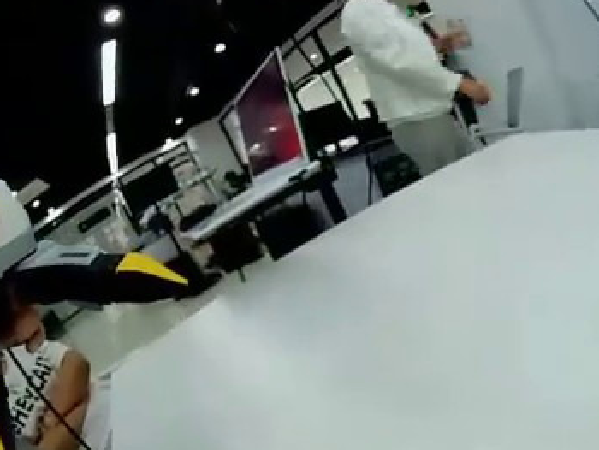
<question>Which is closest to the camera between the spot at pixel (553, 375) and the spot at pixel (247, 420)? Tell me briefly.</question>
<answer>Closer: the spot at pixel (553, 375)</answer>
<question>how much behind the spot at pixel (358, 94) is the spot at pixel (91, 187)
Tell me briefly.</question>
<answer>Looks like 2.4 ft.</answer>
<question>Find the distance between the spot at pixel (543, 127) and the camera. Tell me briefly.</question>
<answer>Close to 5.7 ft.</answer>
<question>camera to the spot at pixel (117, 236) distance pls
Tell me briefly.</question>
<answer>Somewhere near 15.4 ft.</answer>
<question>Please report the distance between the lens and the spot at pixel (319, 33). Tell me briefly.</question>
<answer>I'd estimate 13.7 ft.</answer>
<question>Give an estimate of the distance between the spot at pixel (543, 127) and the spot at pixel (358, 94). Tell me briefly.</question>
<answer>It's about 8.7 ft.</answer>
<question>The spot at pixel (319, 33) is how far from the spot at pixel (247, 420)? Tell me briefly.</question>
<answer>Approximately 15.6 ft.</answer>
